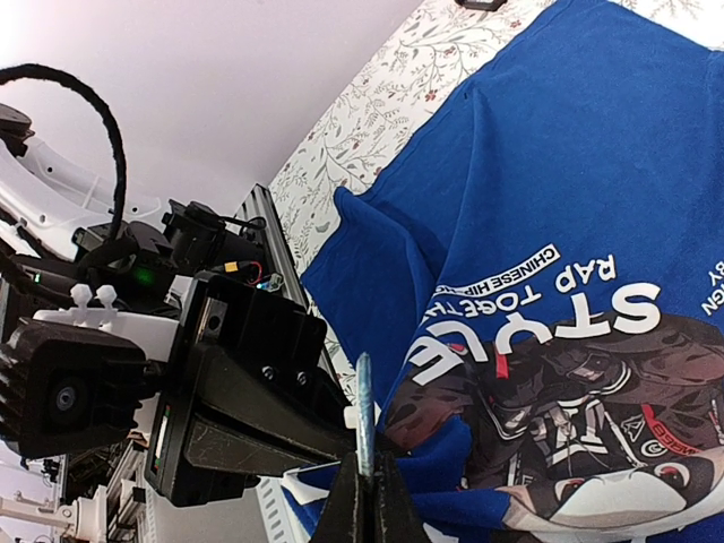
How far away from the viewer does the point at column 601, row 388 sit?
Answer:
Roughly 16.0 cm
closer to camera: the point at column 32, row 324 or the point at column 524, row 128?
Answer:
The point at column 32, row 324
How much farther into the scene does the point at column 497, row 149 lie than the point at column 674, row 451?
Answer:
Roughly 16.4 cm
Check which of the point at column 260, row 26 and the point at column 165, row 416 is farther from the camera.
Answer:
The point at column 260, row 26
